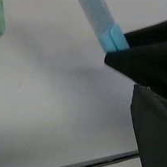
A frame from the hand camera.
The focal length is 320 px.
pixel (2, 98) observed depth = 382 mm.
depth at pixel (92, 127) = 463 mm.
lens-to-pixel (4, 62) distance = 388 mm.
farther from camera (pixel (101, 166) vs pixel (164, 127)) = Pixel (101, 166).
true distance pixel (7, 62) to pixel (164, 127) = 310 mm.
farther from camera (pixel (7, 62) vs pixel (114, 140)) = Pixel (114, 140).
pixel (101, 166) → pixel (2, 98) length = 178 mm.
